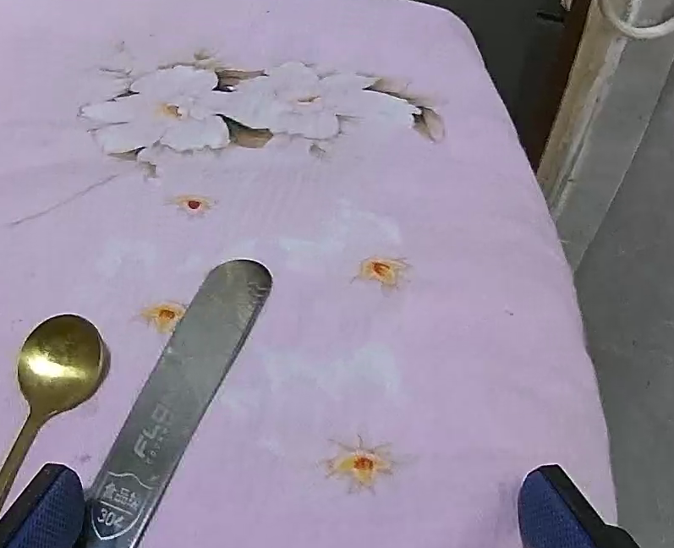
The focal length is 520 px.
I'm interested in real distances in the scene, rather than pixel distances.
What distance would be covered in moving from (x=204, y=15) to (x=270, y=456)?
342 mm

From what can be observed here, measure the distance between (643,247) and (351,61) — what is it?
0.685 meters

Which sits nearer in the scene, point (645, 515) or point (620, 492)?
point (645, 515)

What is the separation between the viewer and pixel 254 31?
332mm

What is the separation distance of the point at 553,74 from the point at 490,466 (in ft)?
3.107

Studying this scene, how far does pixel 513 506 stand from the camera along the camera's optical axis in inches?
4.51

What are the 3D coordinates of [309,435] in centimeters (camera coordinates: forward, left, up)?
(12.4, 0.6, -4.0)

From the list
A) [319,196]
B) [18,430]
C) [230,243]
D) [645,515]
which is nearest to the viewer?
[18,430]

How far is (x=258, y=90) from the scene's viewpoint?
0.265 m

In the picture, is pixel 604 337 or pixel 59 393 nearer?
pixel 59 393

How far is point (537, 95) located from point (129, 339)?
1253mm

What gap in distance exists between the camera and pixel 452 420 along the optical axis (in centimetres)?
13.1

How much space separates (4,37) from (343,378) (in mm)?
383

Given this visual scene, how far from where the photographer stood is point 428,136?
243 mm

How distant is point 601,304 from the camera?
884 mm

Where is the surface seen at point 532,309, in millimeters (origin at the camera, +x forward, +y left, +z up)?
(166, -66, -11)

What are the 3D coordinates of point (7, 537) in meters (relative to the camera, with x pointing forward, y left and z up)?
(0.070, 0.058, -0.046)

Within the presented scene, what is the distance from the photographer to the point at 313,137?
22.9cm

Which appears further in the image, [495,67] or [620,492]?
[495,67]

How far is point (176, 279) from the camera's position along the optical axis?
157 millimetres

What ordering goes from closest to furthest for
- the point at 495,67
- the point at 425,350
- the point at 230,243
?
1. the point at 425,350
2. the point at 230,243
3. the point at 495,67

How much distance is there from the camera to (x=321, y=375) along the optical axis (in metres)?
0.137

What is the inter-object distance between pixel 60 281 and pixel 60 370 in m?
0.038
